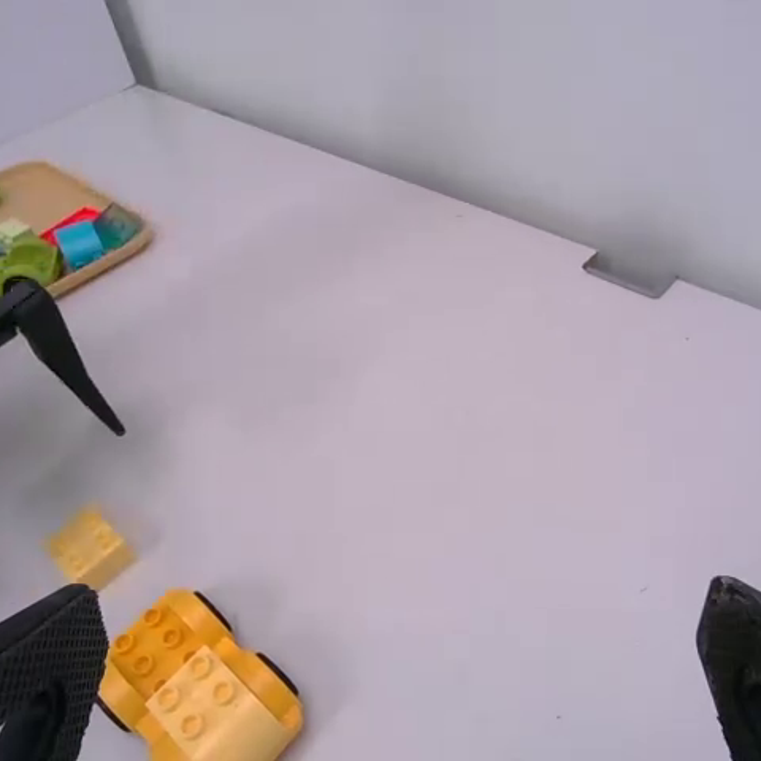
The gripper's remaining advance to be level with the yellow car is 10.6cm.
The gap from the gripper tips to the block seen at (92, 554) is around 28.6cm.
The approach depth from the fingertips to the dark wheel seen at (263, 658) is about 12.5cm.
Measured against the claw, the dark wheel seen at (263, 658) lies left.
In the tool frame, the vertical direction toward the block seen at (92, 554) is down.
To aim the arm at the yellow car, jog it 9.0cm to the left and 15.0cm down.
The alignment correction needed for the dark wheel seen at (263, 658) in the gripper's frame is 6.0cm to the left and 15.6cm down.
